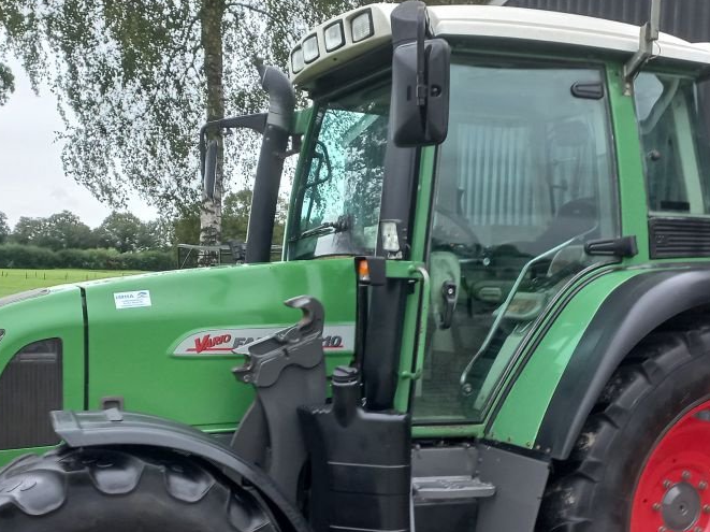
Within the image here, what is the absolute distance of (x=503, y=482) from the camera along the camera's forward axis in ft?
10.5

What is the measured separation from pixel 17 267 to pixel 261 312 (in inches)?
1796

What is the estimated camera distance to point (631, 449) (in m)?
3.17

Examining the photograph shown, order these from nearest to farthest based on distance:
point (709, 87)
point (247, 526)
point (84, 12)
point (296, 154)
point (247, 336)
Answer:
point (247, 526)
point (247, 336)
point (296, 154)
point (709, 87)
point (84, 12)

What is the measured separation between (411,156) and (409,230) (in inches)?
9.6

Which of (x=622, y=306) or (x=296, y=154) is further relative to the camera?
(x=296, y=154)

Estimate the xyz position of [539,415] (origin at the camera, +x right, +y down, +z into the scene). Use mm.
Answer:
(598, 484, 3144)

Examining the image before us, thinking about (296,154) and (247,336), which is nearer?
(247,336)

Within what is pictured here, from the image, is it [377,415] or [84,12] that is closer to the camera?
[377,415]

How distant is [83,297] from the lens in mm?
3155

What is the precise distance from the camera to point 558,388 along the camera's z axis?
315 centimetres

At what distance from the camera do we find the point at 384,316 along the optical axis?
125 inches

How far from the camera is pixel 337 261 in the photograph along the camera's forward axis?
3.38 metres

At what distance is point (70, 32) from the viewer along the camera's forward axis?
14.8m

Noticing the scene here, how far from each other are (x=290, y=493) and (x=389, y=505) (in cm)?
33

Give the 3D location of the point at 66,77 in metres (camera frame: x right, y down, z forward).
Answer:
(-4.38, -2.83, 15.08)

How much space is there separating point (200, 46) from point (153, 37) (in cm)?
72

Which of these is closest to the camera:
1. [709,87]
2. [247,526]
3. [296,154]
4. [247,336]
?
[247,526]

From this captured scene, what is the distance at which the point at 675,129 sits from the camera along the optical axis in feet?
12.8

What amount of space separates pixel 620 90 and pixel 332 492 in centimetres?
183

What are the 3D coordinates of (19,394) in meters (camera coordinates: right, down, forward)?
(-1.07, 0.41, 3.09)

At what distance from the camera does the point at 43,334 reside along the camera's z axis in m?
3.09

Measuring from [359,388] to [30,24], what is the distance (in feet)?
43.1
